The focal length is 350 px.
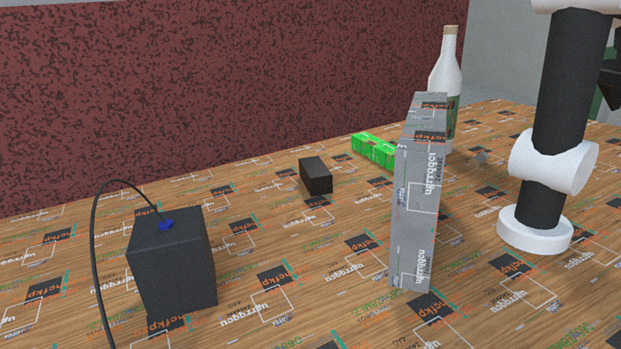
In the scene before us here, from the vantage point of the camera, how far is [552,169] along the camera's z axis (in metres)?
0.49

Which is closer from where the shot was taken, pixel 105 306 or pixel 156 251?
pixel 156 251

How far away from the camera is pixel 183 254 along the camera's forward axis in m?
0.44

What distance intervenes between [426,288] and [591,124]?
903 mm

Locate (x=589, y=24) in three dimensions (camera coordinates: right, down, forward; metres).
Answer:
(0.313, -0.169, 0.395)

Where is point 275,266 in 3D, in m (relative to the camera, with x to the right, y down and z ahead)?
(-0.055, 0.145, 0.555)

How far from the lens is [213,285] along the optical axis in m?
0.47

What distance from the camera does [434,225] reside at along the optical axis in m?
0.43

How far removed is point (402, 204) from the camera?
17.23 inches

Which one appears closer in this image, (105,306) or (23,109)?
(105,306)

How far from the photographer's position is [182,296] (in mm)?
463

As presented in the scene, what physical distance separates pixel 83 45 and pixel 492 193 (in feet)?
3.23

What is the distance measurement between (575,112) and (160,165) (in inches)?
38.26

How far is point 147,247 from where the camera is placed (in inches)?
16.64

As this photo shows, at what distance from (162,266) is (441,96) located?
0.51m

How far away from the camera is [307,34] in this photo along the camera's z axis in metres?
1.08

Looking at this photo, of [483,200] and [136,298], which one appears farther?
[483,200]
